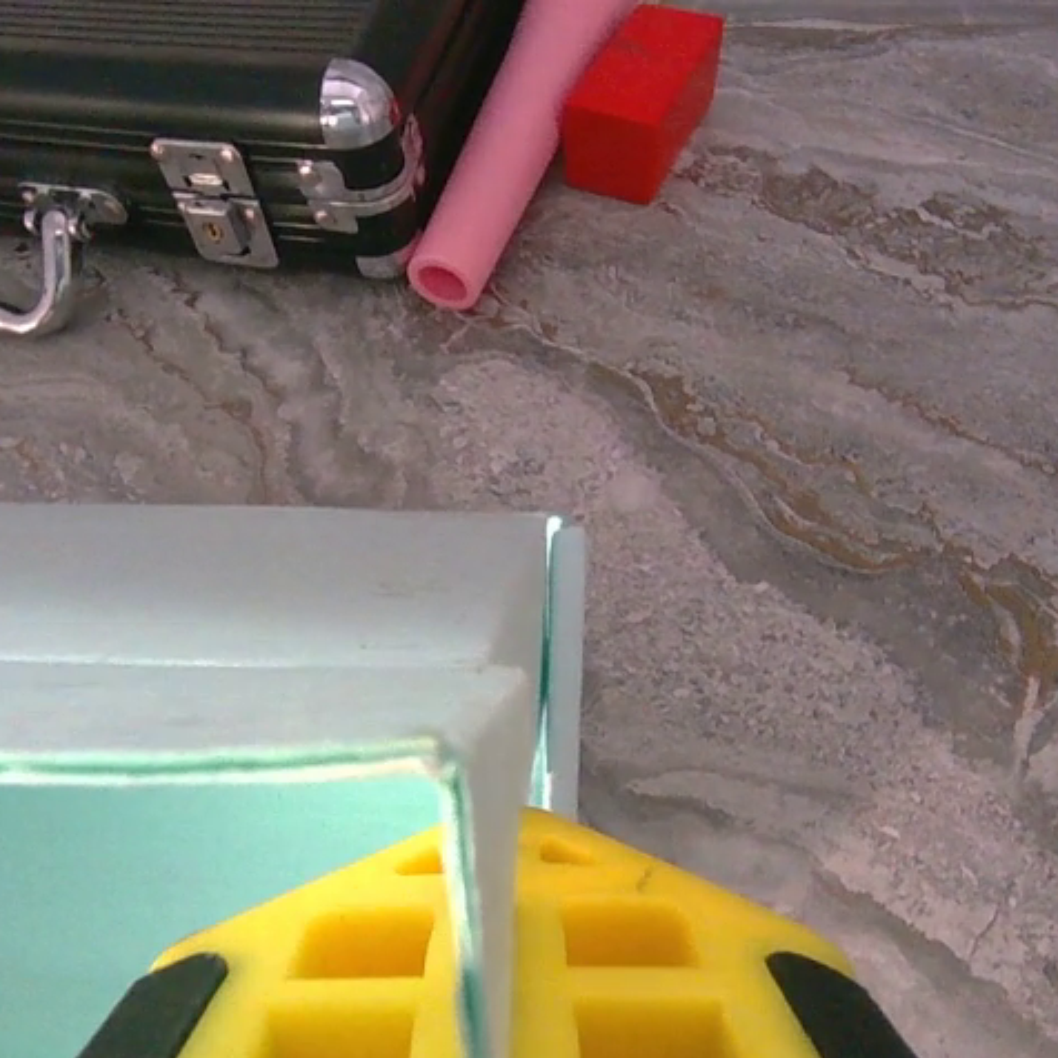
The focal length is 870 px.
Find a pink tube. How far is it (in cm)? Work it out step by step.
Pixel: (514, 138)
Edges: (476, 121), (550, 161)
Size in pixels = √((550 - 476)² + (161 - 121)²) = 84 px
True size ≈ 2.5 cm
Distance = focal length · true size / size in pixels = 870 · 2.5 / 84 = 25.9 cm
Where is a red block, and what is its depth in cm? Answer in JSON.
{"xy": [643, 98], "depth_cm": 25.6}
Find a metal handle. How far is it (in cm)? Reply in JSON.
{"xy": [61, 216], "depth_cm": 25.2}
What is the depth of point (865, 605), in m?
0.197
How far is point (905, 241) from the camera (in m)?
0.256
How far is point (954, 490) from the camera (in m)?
0.211
